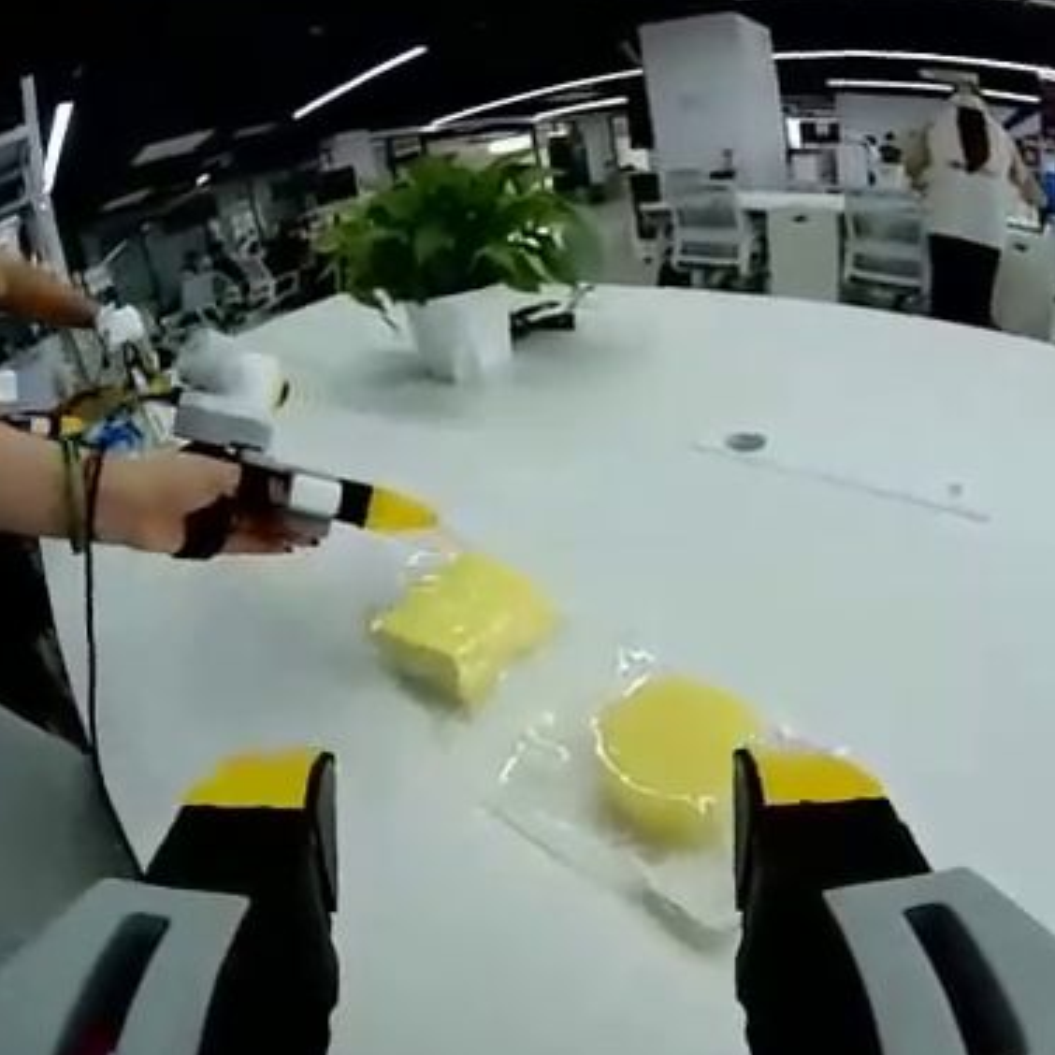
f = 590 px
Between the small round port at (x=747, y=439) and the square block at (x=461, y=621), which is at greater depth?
My answer is the small round port.
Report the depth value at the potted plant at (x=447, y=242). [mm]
It's 705 millimetres away.
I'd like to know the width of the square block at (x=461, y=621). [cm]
Around 9.8 centimetres, I'd say.
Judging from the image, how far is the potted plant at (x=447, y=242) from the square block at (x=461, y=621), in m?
It's about 0.543 metres.
